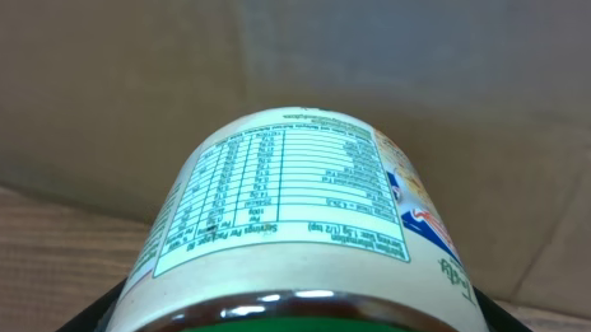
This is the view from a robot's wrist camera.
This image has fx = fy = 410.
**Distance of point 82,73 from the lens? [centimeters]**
21.4

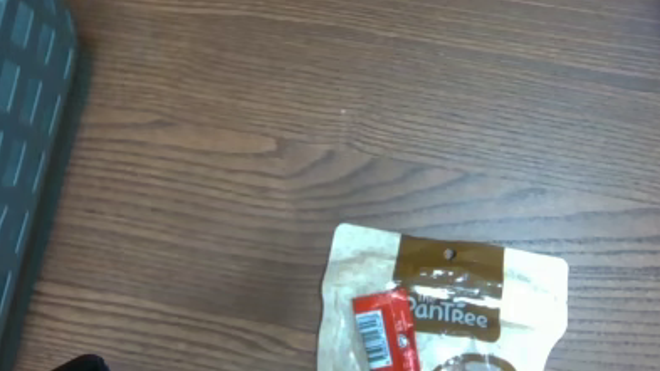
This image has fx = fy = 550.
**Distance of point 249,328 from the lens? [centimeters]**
36.1

